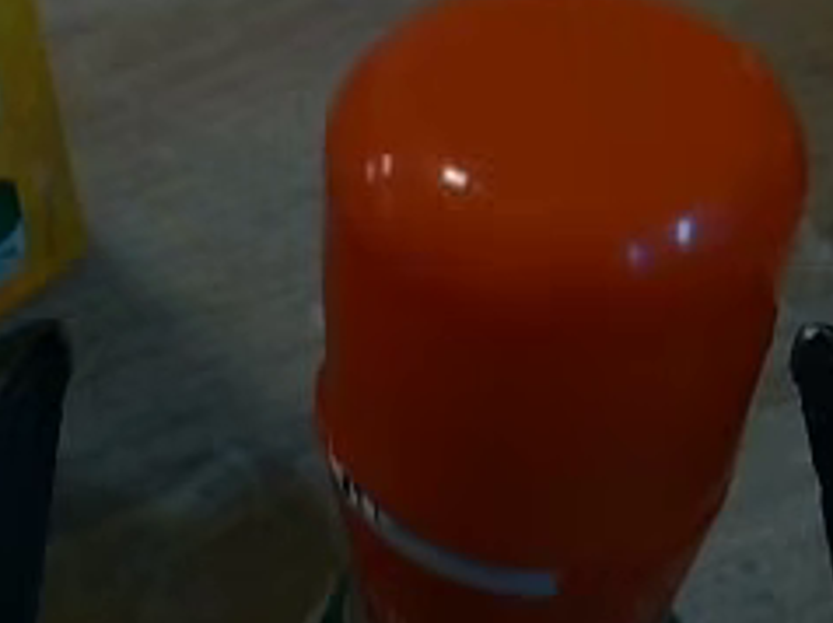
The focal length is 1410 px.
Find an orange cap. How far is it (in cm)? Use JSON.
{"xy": [558, 386], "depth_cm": 7.5}
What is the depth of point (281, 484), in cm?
17.2
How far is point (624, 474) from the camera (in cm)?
8.1
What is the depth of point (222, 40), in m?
0.23
